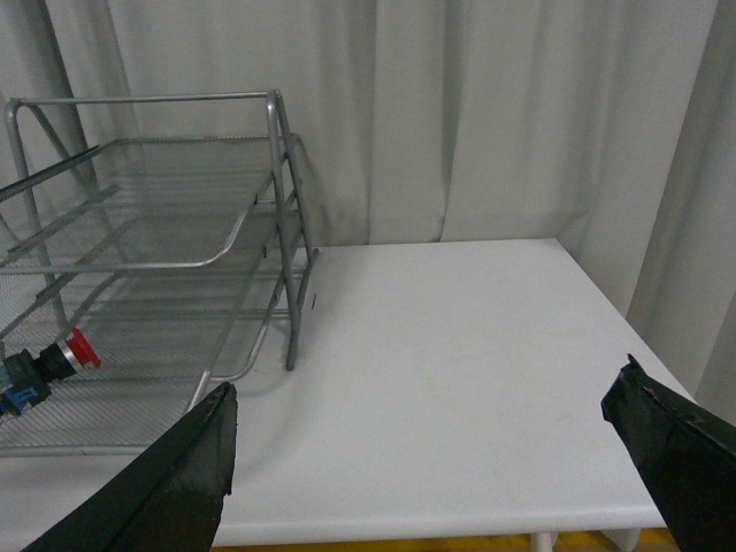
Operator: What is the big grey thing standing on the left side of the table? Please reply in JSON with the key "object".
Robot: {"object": "metal mesh rack"}
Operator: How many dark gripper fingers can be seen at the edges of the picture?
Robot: Two
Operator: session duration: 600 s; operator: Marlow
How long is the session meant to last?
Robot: 600 s
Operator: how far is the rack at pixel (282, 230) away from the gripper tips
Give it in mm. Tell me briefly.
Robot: Roughly 419 mm.
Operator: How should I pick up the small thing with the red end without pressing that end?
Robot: Grip its dark body
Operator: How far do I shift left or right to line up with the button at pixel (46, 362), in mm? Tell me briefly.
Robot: 257 mm left, approximately.
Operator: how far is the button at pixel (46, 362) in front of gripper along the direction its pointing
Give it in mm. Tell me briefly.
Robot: About 195 mm, forward only.
